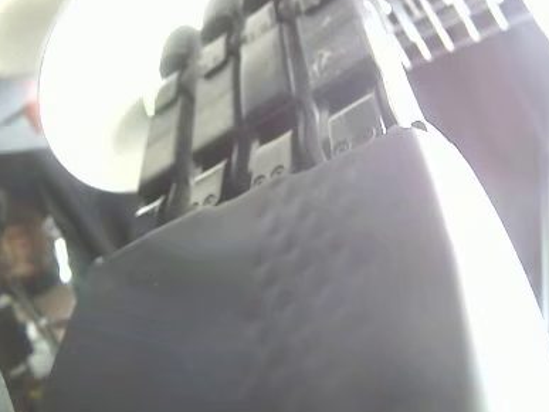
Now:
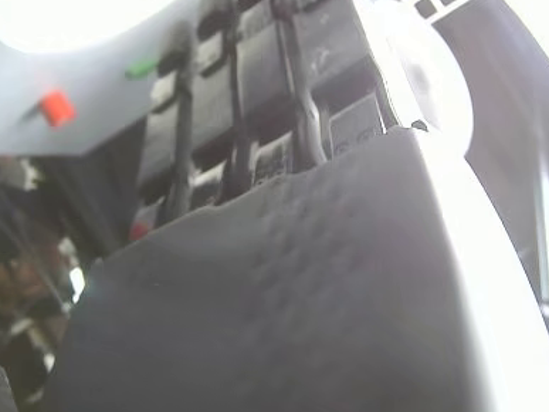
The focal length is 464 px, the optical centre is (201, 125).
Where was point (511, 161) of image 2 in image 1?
[515, 174]
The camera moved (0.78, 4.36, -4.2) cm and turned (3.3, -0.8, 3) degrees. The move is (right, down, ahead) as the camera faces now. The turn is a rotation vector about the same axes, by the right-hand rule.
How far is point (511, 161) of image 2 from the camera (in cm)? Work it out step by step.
Same point in image 1: (515, 174)
Lens distortion: small
Corrected for the turn = (515, 174) rotated by (-3.3, 0.8, -3) degrees = (530, 185)
Parallax in y = 185 - 161 = 24 px
Pixels from centre = 185 - 125 = 60 px
Depth = (focal length * move down - pixels from centre * move ahead) / parallax = (464 * 4.36 - 60 * (-4.2)) / 24 = (2023.04 - (-252)) / 24 = 2275.04 / 24 = 94.8 cm
